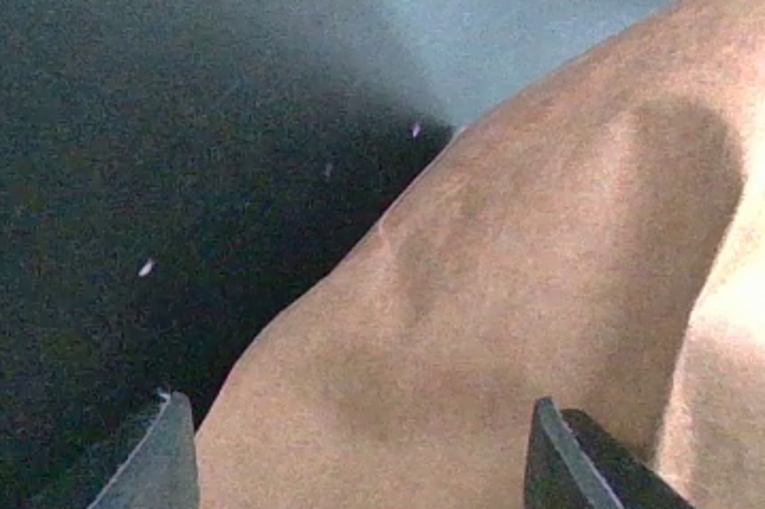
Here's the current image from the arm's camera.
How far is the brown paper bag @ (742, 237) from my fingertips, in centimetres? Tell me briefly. From the fingertips, the distance to the brown paper bag @ (742, 237) comes to 5.0 cm.
